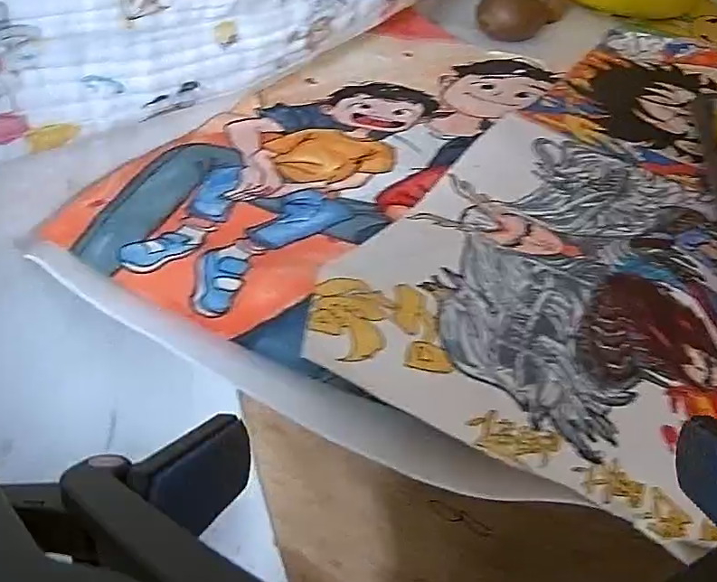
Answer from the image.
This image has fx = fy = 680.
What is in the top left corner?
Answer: It is a white quilted cloth with a colourful printed pattern.
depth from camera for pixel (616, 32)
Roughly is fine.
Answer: ~57 cm
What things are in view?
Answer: There are several cartoon-style drawings, a white patterned cloth, a round brown object, something yellow, a brown surface and dark gripper fingers.
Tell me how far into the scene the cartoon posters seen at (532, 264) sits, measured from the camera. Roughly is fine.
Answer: ~30 cm
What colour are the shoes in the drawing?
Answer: The shoes are blue and white.
